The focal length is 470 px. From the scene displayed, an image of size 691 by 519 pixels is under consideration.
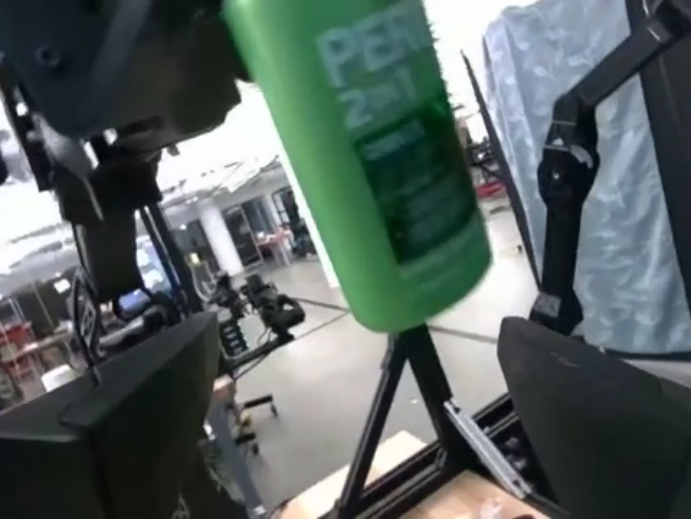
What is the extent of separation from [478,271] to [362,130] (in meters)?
0.045

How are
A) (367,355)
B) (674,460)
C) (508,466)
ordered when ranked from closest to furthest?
1. (674,460)
2. (508,466)
3. (367,355)

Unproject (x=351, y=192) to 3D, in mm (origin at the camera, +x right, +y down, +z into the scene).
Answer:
(1, -14, 95)

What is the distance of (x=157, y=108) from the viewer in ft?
0.405

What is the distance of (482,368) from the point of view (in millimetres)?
2989

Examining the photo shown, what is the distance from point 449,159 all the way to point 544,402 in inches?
2.06

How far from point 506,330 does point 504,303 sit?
3808 millimetres

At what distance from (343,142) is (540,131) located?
2400 mm

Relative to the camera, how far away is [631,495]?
0.070 metres

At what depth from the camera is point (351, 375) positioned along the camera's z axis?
358.0cm

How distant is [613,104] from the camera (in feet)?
6.519

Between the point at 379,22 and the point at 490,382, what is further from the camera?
the point at 490,382

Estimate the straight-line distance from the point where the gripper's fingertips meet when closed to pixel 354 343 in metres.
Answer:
4.226

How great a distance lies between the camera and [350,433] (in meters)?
2.749

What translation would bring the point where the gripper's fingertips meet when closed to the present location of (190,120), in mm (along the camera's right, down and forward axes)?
(-57, -67, 47)

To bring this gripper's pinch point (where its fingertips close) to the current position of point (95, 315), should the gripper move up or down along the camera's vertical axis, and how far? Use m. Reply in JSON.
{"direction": "down", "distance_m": 0.032}

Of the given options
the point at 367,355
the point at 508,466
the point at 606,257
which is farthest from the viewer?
the point at 367,355

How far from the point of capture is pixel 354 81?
89 millimetres

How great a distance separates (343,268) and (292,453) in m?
2.895

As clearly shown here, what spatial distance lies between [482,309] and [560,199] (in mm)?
3194

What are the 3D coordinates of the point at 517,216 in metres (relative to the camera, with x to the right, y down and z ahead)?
(0.932, -0.231, 2.591)

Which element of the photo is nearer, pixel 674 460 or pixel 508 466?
pixel 674 460

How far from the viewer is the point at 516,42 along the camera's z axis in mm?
2175

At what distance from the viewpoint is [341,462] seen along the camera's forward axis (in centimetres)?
249.0

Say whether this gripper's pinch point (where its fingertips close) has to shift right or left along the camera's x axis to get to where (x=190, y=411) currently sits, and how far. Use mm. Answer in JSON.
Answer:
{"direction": "left", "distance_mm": 33}

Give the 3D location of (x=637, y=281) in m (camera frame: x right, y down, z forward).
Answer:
(1.354, 0.104, 2.233)

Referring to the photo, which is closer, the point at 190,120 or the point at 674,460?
the point at 674,460
